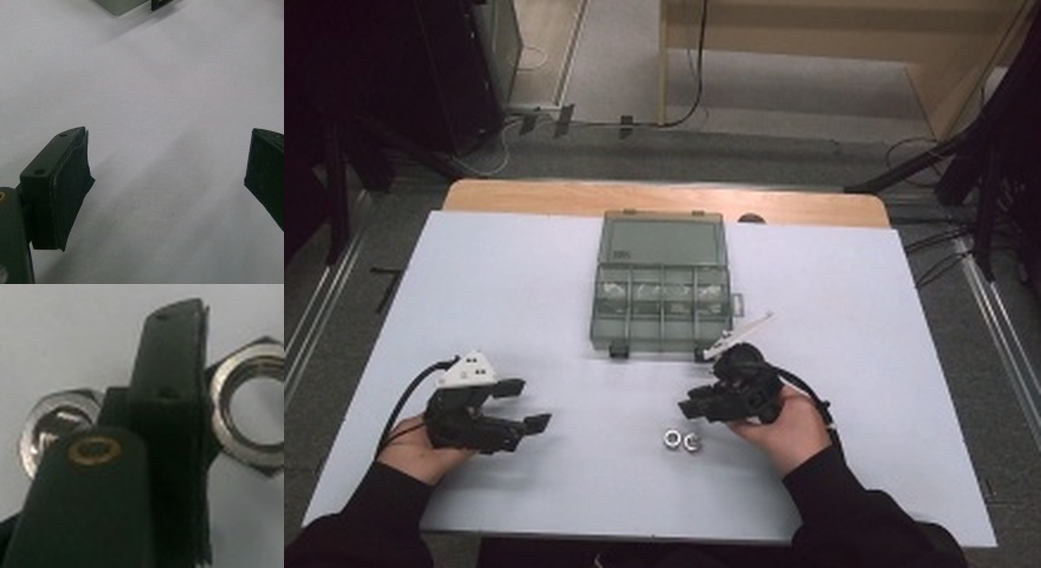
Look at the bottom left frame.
* **Euclidean the steel nut at pixel (271, 405)–the spot at pixel (271, 483):** 1.7 cm.
* **viewer distance to the steel nut at pixel (271, 405):** 10.9 cm.
* **line length the spot at pixel (211, 359) to the spot at pixel (144, 382):** 4.8 cm.
* **distance from camera to the spot at pixel (211, 359):** 12.7 cm.
* **extra depth of the spot at pixel (271, 483) over the spot at pixel (159, 474):** 3.8 cm.
* **d_depth(the spot at pixel (61, 340), the spot at pixel (44, 500)):** 7.6 cm.
* **depth at the spot at pixel (262, 322):** 12.3 cm.
* **depth at the spot at pixel (144, 382):** 8.2 cm.
